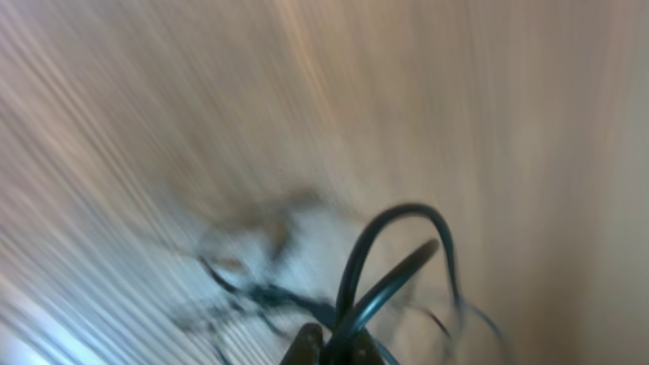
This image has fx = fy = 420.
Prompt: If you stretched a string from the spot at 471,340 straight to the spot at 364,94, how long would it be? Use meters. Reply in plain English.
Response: My estimate is 0.459m.

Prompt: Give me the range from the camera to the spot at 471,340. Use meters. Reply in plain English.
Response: It's about 0.611m away.

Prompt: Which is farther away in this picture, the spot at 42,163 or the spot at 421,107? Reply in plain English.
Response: The farther one is the spot at 421,107.

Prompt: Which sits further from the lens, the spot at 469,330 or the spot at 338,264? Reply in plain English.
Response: I'd go with the spot at 469,330.

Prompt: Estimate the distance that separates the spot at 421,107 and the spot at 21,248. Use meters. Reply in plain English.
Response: ~0.301m

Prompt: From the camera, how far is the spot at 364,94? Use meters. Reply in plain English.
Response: Looks like 0.324m.

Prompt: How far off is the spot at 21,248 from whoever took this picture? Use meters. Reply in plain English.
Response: About 0.248m.

